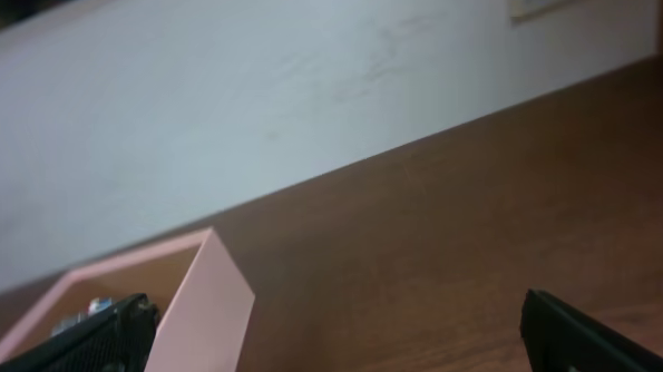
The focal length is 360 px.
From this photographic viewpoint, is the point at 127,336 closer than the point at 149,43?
Yes

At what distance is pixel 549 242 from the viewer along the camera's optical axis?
1.126 feet

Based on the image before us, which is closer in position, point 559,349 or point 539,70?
point 559,349

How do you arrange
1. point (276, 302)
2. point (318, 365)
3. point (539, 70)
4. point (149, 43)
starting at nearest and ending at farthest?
point (318, 365) → point (276, 302) → point (149, 43) → point (539, 70)

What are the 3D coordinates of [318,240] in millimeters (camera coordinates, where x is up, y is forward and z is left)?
(-71, 479, 18)

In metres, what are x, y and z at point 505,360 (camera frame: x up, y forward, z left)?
(-0.127, 0.265, -0.127)

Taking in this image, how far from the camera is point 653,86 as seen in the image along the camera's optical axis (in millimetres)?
524

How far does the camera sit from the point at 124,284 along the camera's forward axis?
0.415 m

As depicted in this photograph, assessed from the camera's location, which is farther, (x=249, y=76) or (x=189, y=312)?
(x=249, y=76)

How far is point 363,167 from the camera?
621mm

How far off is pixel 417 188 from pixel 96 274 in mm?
411

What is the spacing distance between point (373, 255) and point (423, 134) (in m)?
0.310

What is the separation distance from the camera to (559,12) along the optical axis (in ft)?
1.825

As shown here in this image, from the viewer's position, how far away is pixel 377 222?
46.8cm

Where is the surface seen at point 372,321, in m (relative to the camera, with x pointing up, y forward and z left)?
(-0.125, 0.335, -0.038)

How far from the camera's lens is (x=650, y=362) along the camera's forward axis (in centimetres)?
6.2

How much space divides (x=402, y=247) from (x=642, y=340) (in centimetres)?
21.1

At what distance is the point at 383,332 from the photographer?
1.051 ft

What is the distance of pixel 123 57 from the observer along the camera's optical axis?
1.797 ft

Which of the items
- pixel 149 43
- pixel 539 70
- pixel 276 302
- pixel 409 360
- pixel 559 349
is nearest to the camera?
pixel 559 349

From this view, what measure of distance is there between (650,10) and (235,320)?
2.479ft

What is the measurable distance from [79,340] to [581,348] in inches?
3.89

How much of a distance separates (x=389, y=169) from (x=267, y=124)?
0.219 metres
